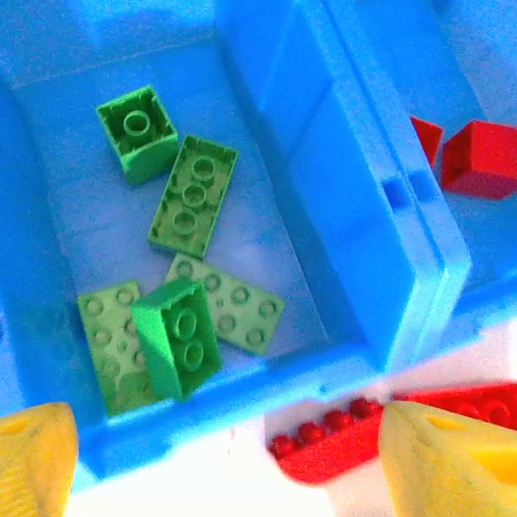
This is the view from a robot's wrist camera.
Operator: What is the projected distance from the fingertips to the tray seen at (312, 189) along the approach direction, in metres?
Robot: roughly 0.138 metres
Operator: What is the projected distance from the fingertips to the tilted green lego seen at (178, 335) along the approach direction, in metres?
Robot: roughly 0.099 metres
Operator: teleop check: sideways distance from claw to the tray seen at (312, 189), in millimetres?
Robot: 41 millimetres right
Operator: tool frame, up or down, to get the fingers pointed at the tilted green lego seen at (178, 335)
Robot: down
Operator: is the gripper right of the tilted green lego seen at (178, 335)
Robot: yes
